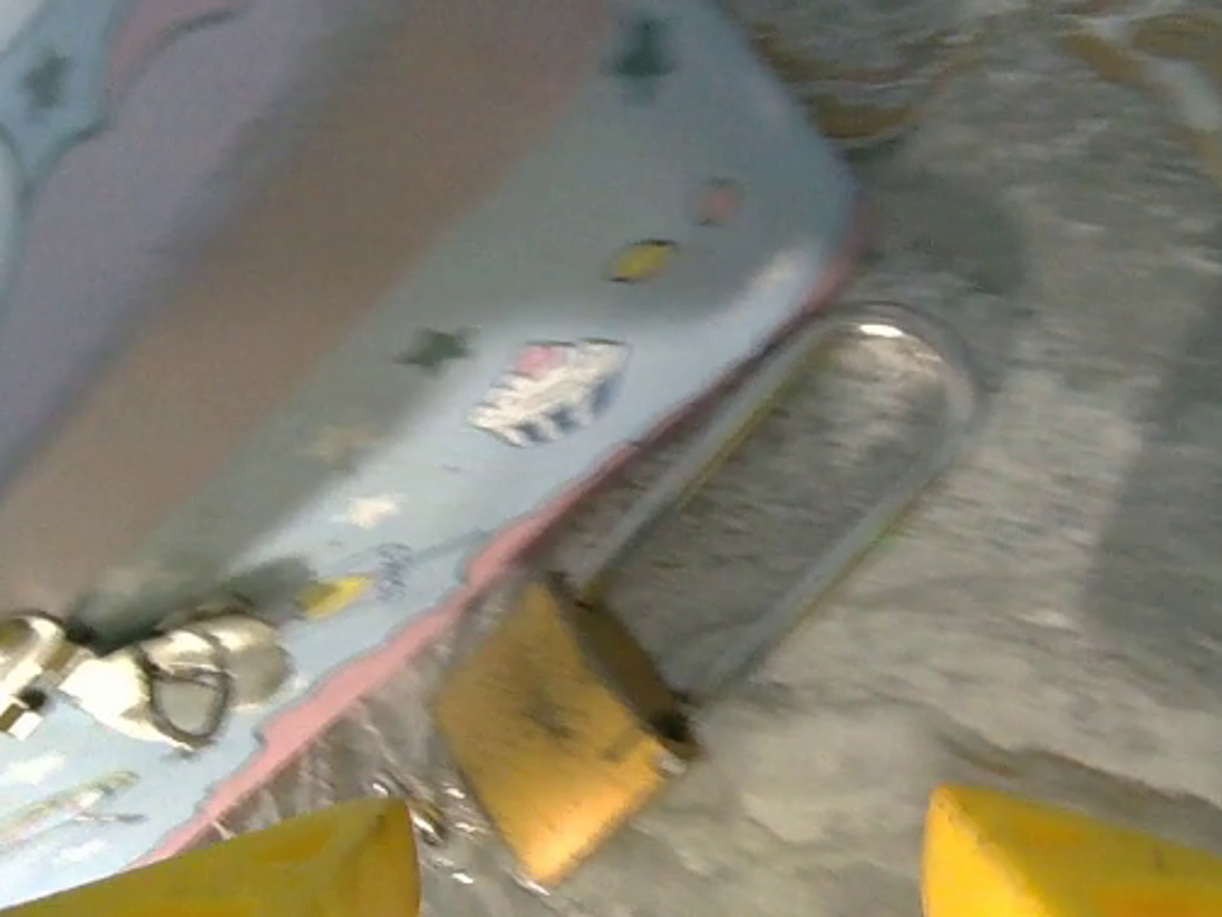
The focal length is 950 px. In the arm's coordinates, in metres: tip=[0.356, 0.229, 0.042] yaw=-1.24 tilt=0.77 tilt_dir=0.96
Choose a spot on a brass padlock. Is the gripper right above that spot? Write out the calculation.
Brass padlock: pixel (563, 724)
Where the gripper would land: (770, 798)
Offset right in the image ≈ -0.020 m
Offset up in the image ≈ 0.009 m
Image right, in the arm's axes = (cos(yaw), sin(yaw)) = (cos(-1.24), sin(-1.24)) = (0.325, -0.946)
Image up, in the arm's axes = (-sin(yaw), cos(yaw)) = (0.946, 0.325)
Move = offset right · image right + offset up · image up = -0.020 · (0.325, -0.946) + 0.009 · (0.946, 0.325) = (0.002, 0.022) m
Goal = tip + move = (0.356, 0.229) + (0.002, 0.022) = (0.358, 0.251) m
Distance to move = √(0.002² + 0.022²) = 0.022 m
Lined up (within 0.02 m)? 0.022 ≥ 0.02, so no
